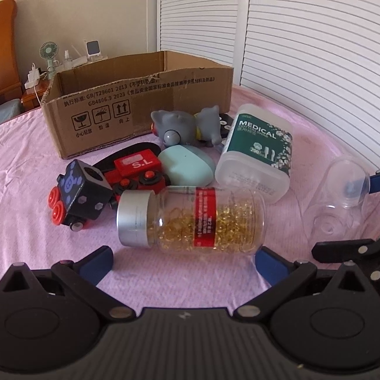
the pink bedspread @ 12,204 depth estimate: 17.6 cm
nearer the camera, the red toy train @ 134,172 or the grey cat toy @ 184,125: the red toy train
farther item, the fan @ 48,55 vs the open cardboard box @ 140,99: the fan
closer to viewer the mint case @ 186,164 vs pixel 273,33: the mint case @ 186,164
